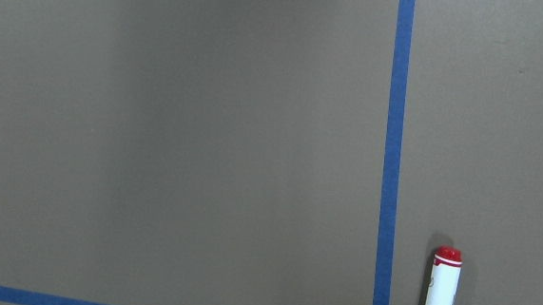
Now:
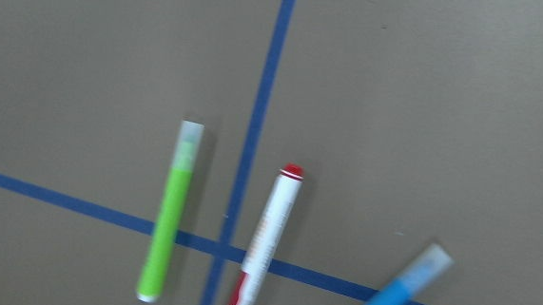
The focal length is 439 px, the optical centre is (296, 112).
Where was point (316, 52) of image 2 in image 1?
[447, 109]
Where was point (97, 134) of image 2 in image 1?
[197, 240]
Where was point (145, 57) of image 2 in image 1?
[240, 140]
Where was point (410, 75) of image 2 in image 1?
out of view
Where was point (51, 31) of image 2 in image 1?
[117, 124]
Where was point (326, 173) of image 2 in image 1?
[485, 250]
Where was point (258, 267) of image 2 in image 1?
out of view
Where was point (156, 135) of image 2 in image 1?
[270, 232]
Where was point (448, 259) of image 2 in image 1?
out of view
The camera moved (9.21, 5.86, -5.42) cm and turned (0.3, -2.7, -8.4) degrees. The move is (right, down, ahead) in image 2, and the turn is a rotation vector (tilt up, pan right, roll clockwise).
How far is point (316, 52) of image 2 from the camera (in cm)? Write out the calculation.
Same point in image 1: (447, 109)
Lens distortion: small
Without the rotation = (447, 109) rotated by (-0.3, 2.7, 8.4) degrees = (469, 135)
Shift in x = 469 − 316 = 153 px
Pixels from centre = 469 − 296 = 173 px
Depth = (focal length × move right − pixels from centre × move ahead) ÷ shift = (439 × 9.21 − 173 × (-5.42)) ÷ 153 = (4043.19 − (-937.66)) ÷ 153 = 4980.85 ÷ 153 = 32.6 cm
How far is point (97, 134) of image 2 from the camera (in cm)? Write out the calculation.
Same point in image 1: (197, 240)
Lens distortion: small
Without the rotation = (197, 240) rotated by (-0.3, 2.7, 8.4) degrees = (201, 227)
Shift in x = 201 − 97 = 104 px
Pixels from centre = 201 − 296 = -95 px
Depth = (focal length × move right − pixels from centre × move ahead) ÷ shift = (439 × 9.21 − (-95) × (-5.42)) ÷ 104 = (4043.19 − 514.9) ÷ 104 = 3528.29 ÷ 104 = 33.9 cm
